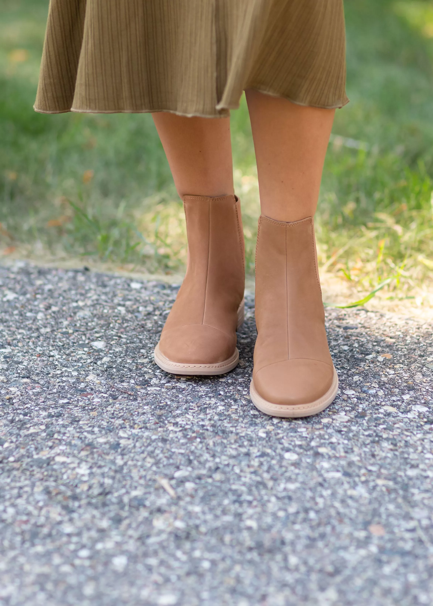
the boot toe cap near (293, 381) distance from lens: 0.956 m.
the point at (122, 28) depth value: 0.915 m.
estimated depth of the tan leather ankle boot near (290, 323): 0.994 m.
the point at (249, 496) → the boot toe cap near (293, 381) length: 0.159 m.
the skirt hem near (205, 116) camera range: 0.873 m.
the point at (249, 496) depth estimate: 0.851 m.
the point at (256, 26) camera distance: 0.830 m.
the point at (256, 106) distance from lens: 0.933 m.
